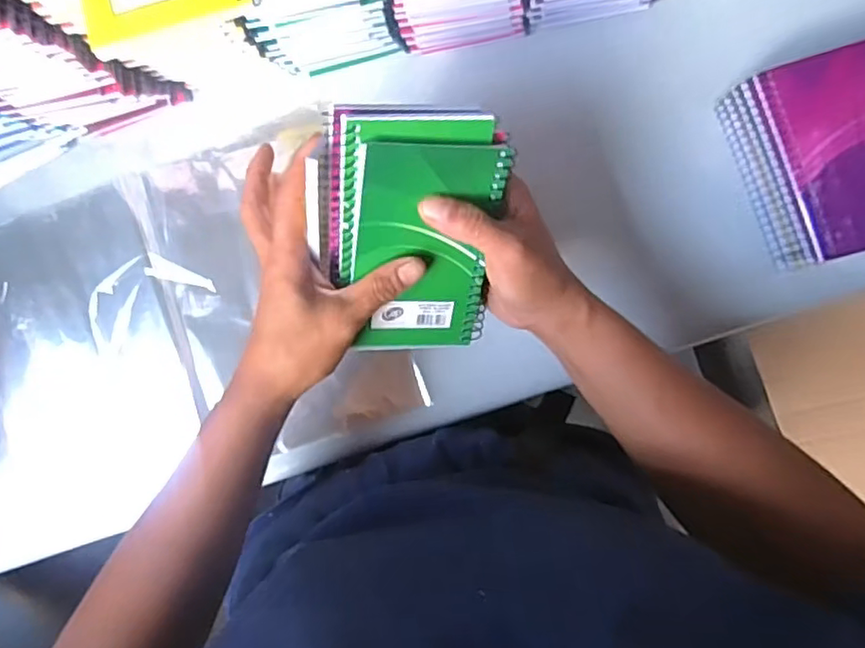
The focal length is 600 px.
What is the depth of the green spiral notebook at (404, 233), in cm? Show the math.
Edge pixels: (431, 143), (431, 348)
Actual size ≈ 11.9 cm
Size in pixels = 348 − 143 = 205 px
Distance = focal length × actual size / size in pixels = 600 × 11.9 / 205 = 34.8 cm
